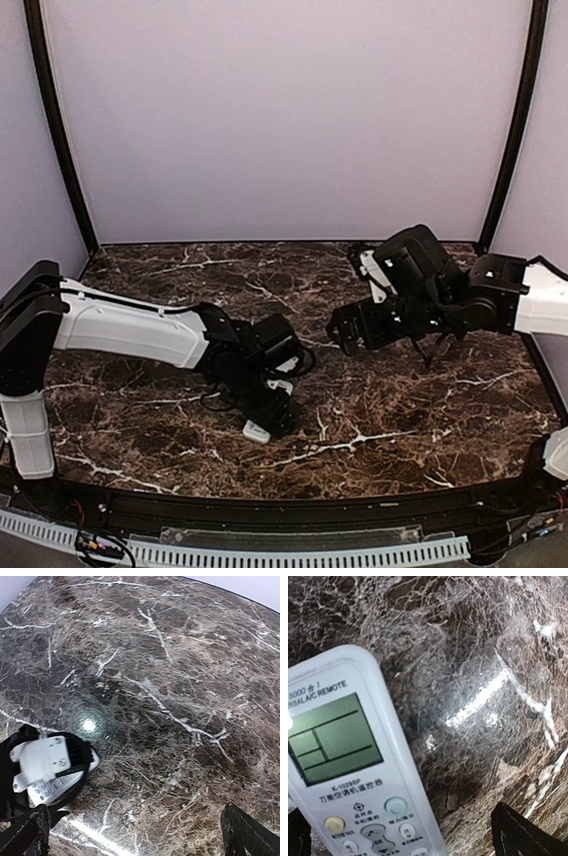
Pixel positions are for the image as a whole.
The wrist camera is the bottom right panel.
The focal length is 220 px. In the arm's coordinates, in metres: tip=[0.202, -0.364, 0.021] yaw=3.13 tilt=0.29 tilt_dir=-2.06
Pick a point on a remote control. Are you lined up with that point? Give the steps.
Remote control: at (346, 764)
Where the gripper would land: (401, 820)
Gap right in the image ≈ -0.020 m
Gap up in the image ≈ 0.038 m
Image right, in the arm's axes = (cos(yaw), sin(yaw)) = (cos(3.13), sin(3.13)) = (-1.000, 0.012)
Image up, in the arm's axes = (-sin(yaw), cos(yaw)) = (-0.012, -1.000)
Move = gap right × image right + gap up × image up = -0.020 × (-1.000, 0.012) + 0.038 × (-0.012, -1.000) = (0.020, -0.038) m
New position = tip + move = (0.202, -0.364) + (0.020, -0.038) = (0.222, -0.402) m
Length of the move = √(0.020² + (-0.038)²) = 0.043 m
Lined up (within 0.02 m)? 0.043 ≥ 0.02, so no
